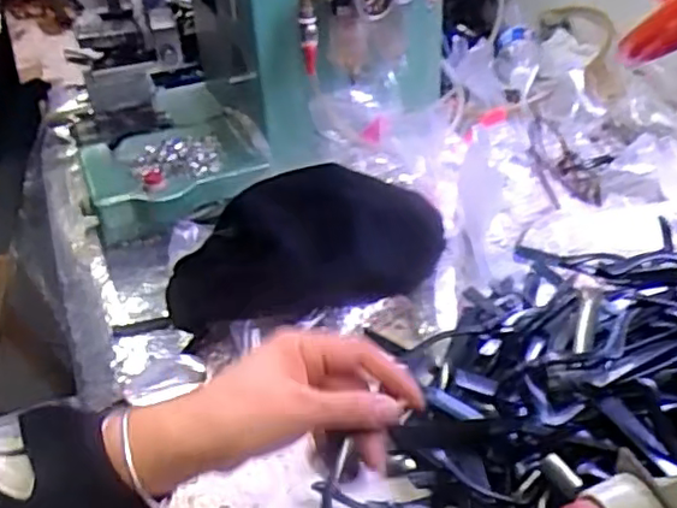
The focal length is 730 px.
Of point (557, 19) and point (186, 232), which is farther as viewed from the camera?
point (557, 19)

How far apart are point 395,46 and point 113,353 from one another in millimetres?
470

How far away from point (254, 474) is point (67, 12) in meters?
1.380

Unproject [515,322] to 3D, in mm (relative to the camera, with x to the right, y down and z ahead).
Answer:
(141, 54, 588)

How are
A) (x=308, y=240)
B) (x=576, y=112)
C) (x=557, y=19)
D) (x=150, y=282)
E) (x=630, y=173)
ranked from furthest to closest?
(x=557, y=19)
(x=576, y=112)
(x=630, y=173)
(x=150, y=282)
(x=308, y=240)

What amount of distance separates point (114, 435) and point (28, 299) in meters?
0.915

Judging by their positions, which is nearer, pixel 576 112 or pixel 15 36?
pixel 576 112

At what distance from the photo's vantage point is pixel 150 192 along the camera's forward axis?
0.779m

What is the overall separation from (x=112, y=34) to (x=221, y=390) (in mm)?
646

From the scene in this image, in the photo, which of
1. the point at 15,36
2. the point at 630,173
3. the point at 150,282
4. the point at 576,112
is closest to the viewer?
the point at 150,282

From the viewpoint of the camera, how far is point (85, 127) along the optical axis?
0.949 metres

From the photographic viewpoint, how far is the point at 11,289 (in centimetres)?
123.7

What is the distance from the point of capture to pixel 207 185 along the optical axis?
0.815 m

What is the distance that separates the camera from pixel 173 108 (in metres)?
1.059

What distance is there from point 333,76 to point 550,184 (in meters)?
0.289

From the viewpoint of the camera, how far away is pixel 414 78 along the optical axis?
1.023 metres

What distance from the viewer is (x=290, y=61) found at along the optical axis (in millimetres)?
859

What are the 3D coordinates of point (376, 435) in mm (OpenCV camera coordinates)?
(24, 112, 449)

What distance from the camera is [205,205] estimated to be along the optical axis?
0.834 m

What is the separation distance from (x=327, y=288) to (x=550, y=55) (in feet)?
2.450

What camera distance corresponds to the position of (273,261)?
647 mm

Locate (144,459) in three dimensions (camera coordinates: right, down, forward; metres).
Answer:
(-0.112, 0.119, 0.415)
